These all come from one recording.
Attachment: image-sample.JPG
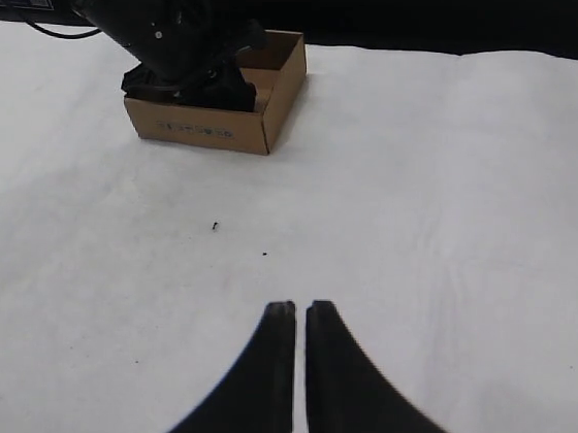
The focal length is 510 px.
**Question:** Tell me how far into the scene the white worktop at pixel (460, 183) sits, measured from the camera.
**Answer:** 45.7 cm

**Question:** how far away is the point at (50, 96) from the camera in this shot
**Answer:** 58.6 cm

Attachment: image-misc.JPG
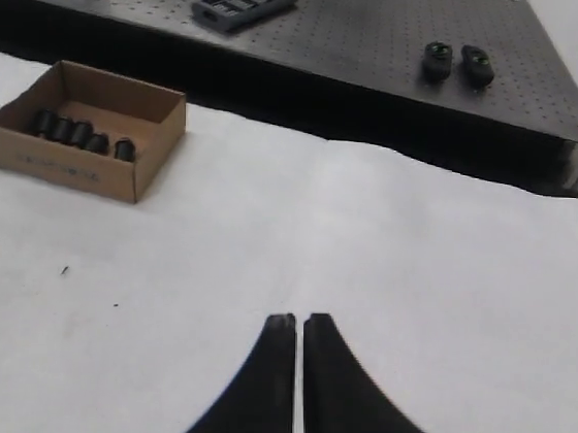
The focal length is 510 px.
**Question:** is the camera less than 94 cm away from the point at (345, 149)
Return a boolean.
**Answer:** true

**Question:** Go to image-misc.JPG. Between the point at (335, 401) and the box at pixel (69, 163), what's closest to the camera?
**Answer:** the point at (335, 401)

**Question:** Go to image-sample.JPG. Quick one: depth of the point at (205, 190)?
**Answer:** 47.4 cm

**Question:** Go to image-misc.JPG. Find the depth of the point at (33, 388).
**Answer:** 36.3 cm

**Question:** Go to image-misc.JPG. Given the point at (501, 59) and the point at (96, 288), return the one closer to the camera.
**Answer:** the point at (96, 288)

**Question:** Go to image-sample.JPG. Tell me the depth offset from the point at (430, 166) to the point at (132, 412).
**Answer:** -11.8 cm

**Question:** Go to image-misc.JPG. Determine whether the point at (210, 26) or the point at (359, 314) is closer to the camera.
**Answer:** the point at (359, 314)

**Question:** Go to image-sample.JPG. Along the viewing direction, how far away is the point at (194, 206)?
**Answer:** 46.4 cm

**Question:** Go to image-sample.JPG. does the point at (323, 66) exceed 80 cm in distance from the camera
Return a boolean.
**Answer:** false

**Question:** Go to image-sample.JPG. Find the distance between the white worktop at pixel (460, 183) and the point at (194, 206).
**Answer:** 24.4 cm

